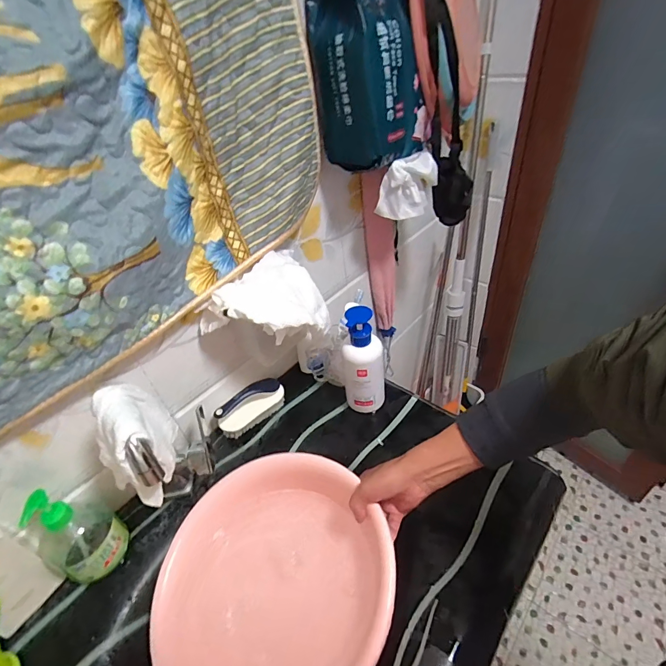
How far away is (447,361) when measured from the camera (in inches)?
54.64

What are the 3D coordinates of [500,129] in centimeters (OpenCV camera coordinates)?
(46.6, -56.7, 106.0)

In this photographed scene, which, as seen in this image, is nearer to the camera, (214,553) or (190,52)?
(190,52)

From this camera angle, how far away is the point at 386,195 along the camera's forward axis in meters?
0.68

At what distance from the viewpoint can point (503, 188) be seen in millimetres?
1169

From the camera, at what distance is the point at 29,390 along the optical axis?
0.43 metres

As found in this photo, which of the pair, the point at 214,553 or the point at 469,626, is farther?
the point at 214,553

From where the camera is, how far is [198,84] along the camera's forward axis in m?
0.45

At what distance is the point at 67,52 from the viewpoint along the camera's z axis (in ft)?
1.12

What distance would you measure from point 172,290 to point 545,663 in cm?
131.3

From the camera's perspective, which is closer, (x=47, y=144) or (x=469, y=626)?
(x=47, y=144)

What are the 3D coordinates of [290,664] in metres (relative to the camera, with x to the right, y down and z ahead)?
(-0.050, 0.392, 0.449)

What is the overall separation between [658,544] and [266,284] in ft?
4.84

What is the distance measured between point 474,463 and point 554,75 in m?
0.89

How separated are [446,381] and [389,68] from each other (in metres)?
1.10

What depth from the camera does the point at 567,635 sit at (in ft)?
3.43

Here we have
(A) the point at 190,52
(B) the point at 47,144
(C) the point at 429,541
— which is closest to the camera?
(B) the point at 47,144

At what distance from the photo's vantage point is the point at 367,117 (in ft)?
1.88

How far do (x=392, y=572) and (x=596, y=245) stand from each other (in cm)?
143.5

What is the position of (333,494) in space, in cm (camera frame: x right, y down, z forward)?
(0.1, 25.5, 60.1)

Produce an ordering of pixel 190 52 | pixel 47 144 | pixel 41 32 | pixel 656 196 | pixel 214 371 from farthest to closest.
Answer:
1. pixel 656 196
2. pixel 214 371
3. pixel 190 52
4. pixel 47 144
5. pixel 41 32

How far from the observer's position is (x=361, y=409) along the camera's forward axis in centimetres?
69.8

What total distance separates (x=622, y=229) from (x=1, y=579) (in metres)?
1.80
